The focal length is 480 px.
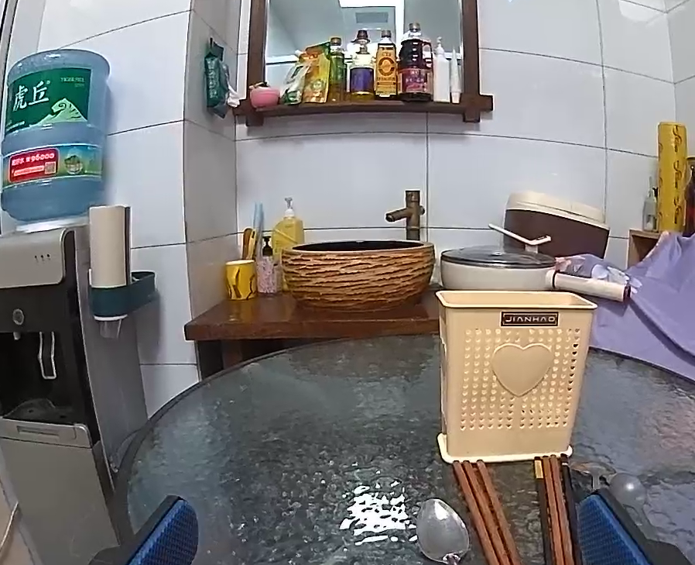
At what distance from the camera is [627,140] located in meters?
1.340

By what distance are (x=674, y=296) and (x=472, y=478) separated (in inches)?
34.68

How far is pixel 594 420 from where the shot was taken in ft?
1.599

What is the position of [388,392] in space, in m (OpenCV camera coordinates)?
(0.053, 0.144, 0.610)

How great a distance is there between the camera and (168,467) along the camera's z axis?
0.427 metres

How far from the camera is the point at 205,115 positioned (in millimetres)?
1176

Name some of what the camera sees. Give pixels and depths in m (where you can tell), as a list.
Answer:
- woven basin (357, 273): 1.038 m
- water dispenser (37, 335)
- round glass table (251, 458)
- beige perforated utensil holder (511, 377): 0.397 m
- pot (494, 268): 0.998 m

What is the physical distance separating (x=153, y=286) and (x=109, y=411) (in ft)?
0.997

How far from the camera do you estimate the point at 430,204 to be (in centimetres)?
142.8

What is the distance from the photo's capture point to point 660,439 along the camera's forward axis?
1.396 ft

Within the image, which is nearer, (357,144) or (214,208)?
(214,208)

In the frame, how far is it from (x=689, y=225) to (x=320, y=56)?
1.158 meters

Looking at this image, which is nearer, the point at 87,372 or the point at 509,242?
the point at 87,372

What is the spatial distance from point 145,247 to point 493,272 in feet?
2.674

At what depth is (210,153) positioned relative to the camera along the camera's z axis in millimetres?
1224

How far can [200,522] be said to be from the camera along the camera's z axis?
1.106 feet

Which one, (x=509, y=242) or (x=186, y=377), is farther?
(x=509, y=242)

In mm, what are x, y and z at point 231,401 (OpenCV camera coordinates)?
(-154, 152, 595)
